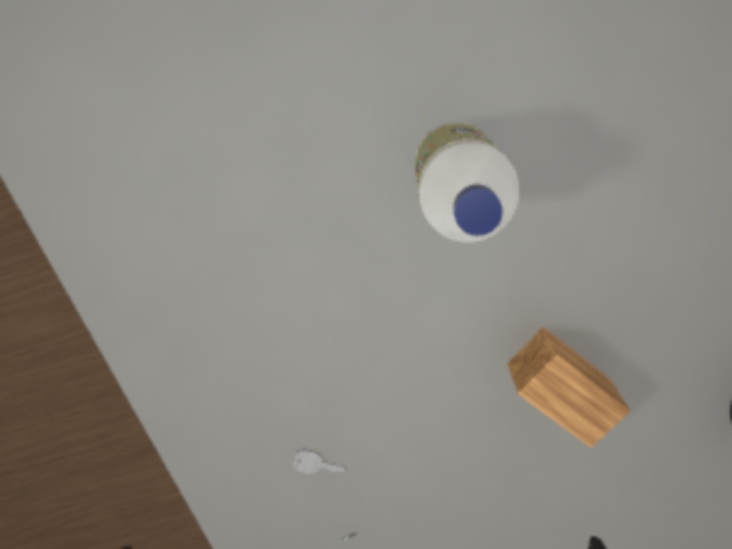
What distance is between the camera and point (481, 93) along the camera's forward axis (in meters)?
0.54

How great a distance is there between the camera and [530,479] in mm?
665

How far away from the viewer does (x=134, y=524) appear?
1579mm

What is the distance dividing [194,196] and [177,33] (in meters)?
0.13

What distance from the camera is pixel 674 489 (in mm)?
664

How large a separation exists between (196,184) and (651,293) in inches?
16.65

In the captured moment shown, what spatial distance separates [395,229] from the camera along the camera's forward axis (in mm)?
578

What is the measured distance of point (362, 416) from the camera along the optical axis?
646 mm

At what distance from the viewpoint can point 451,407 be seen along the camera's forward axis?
25.15 inches

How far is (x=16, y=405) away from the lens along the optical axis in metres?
1.48

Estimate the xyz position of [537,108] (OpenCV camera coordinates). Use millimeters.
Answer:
(143, -139, 537)

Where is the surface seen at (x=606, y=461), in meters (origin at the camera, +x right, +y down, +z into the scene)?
(0.255, 0.198, 0.655)

